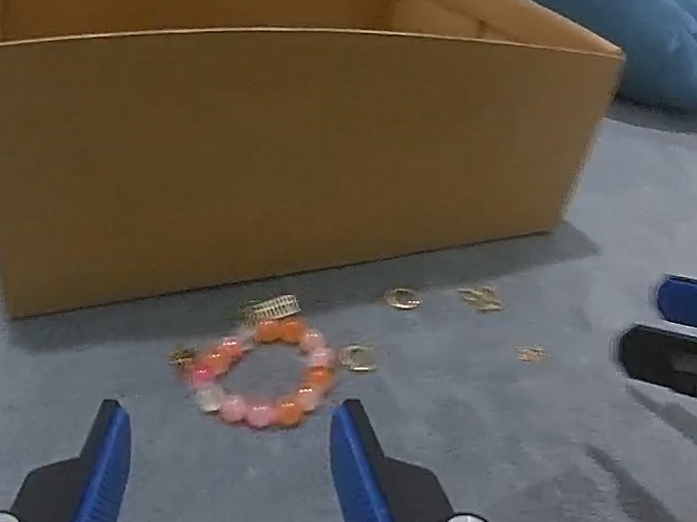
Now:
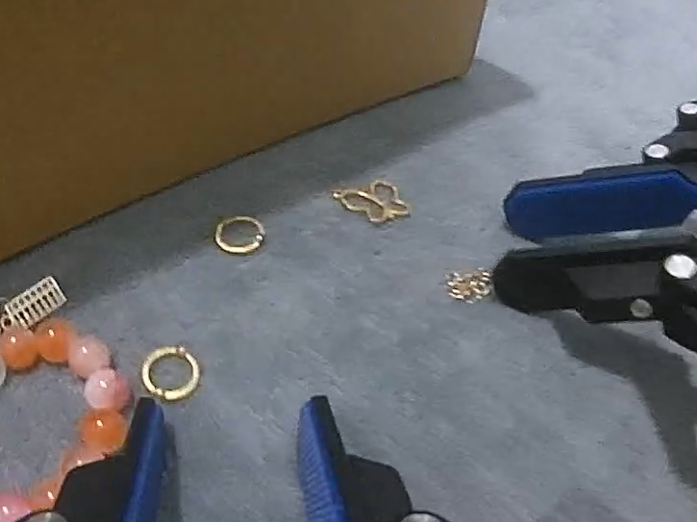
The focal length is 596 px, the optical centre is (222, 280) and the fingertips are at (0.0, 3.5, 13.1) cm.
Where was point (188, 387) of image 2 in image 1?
[371, 366]
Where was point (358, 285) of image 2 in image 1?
[470, 340]
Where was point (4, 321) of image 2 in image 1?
[255, 313]
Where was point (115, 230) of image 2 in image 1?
[320, 280]
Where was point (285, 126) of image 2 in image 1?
[431, 241]
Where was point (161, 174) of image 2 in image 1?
[357, 253]
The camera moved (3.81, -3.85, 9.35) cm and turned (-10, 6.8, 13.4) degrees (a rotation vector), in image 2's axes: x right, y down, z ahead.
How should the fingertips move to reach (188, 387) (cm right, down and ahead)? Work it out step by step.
Match in image 1: (371, 366)
Lens distortion: small
Without the rotation = (371, 366) rotated by (10, -6.8, -13.4) degrees = (301, 234)
Shift in y = 234 − 387 = -153 px
Pixels from centre = 234 − 280 = -46 px
Depth = (focal length × move down − pixels from centre × move ahead) ÷ shift = (596 × (-3.85) − (-46) × 9.35) ÷ (-153) = (-2294.6 − (-430.1)) ÷ (-153) = -1864.5 ÷ (-153) = 12.2 cm
Right of the camera = (x − centre x) × depth ÷ focal length = (188 − 222) × 12.2 ÷ 596 = -0.7 cm
Down from the camera = (y − centre y) × depth ÷ focal length = (387 − 280) × 12.2 ÷ 596 = 2.2 cm
From the fingertips = (right, down, depth) − fingertips = (-0.7, 2.2, 12.2) − (0.0, 3.5, 13.1) = (-0.7, -1.3, -0.9) cm
If I closed now, would that point be between the fingertips? maybe
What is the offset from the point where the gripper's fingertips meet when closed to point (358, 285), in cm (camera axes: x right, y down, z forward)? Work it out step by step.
Match in image 1: (470, 340)
Lens distortion: large, but it has little effect on this depth
Without the rotation = (470, 340) rotated by (10, -6.8, -13.4) degrees = (387, 187)
Shift in y = 187 − 285 = -98 px
Pixels from centre = 187 − 280 = -93 px
Depth = (focal length × move down − pixels from centre × move ahead) ÷ shift = (596 × (-3.85) − (-93) × 9.35) ÷ (-98) = (-2294.6 − (-869.55)) ÷ (-98) = -1425.05 ÷ (-98) = 14.5 cm
Right of the camera = (x − centre x) × depth ÷ focal length = (358 − 222) × 14.5 ÷ 596 = 3.3 cm
Down from the camera = (y − centre y) × depth ÷ focal length = (285 − 280) × 14.5 ÷ 596 = 0.1 cm
From the fingertips = (right, down, depth) − fingertips = (3.3, 0.1, 14.5) − (0.0, 3.5, 13.1) = (3.3, -3.4, 1.4) cm
If I closed now, would that point be between the fingertips? no
